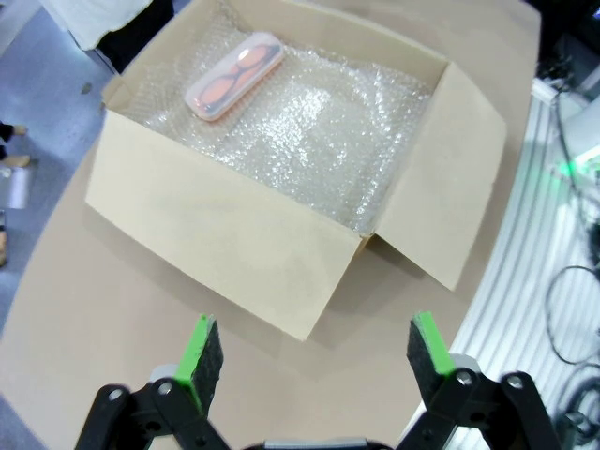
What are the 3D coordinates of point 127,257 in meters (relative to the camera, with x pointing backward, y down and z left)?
(-0.421, 0.037, 0.232)

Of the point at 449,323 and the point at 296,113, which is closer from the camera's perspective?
the point at 449,323

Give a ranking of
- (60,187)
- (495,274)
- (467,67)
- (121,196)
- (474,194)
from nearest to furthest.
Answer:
(474,194) → (121,196) → (467,67) → (495,274) → (60,187)

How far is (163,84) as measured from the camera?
16.74 inches

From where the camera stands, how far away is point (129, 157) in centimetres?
36.2

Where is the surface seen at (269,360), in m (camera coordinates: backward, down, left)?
(-0.383, 0.155, 0.036)

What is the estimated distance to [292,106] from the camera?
1.469 ft

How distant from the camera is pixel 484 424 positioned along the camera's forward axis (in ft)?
0.281

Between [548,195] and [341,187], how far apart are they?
1.548 ft

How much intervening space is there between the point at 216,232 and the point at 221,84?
22.8 cm

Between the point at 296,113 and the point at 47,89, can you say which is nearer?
the point at 296,113

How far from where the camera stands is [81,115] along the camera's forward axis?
1.582 meters

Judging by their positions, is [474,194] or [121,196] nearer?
[474,194]

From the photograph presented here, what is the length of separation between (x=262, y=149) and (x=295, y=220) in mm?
158

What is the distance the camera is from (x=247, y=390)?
0.375 meters

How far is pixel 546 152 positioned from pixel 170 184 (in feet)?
2.345

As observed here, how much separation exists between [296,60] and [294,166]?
0.173 m

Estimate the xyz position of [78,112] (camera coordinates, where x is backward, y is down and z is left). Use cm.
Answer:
(-159.0, -67.3, 127.2)

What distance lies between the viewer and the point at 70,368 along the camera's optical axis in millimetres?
386

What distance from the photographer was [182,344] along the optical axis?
0.391m

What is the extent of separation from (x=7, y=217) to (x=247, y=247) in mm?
2006

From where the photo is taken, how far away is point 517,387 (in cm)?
8.0

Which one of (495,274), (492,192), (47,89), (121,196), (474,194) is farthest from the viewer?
(47,89)
